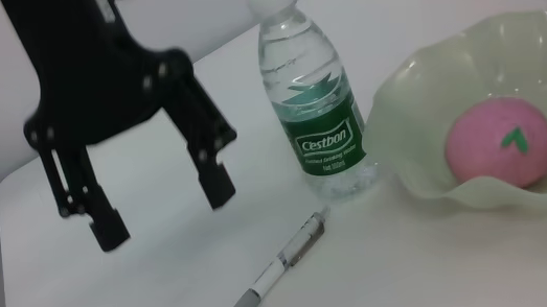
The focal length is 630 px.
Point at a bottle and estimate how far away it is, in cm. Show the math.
Pixel: (314, 105)
Endpoints: (271, 104), (344, 71)
Size in pixels = √((344 − 271)² + (104 − 71)²) = 80 px
Real size ≈ 5.7 cm
Distance from the camera = focal length × real size ÷ size in pixels = 630 × 5.7 ÷ 80 = 44.9 cm
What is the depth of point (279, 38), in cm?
44.6
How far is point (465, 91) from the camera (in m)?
0.509
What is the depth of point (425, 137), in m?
0.490
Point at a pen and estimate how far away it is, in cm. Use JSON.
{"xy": [265, 283], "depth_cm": 45.4}
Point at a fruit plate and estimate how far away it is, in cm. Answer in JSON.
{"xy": [411, 147], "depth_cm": 47.0}
